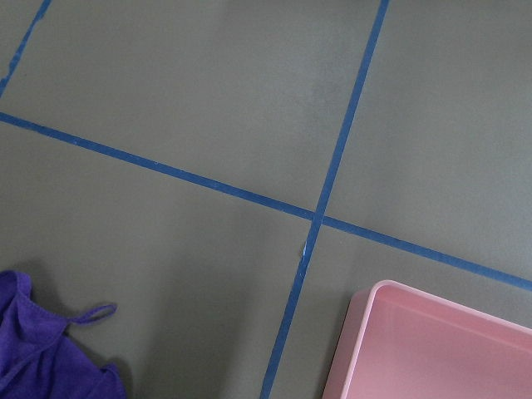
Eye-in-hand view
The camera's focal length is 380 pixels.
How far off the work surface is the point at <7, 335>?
34 mm

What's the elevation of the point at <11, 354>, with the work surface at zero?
26 mm

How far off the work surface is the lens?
418 mm

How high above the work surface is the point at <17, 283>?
36 mm

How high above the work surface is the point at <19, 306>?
38 mm

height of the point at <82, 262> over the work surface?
0 mm

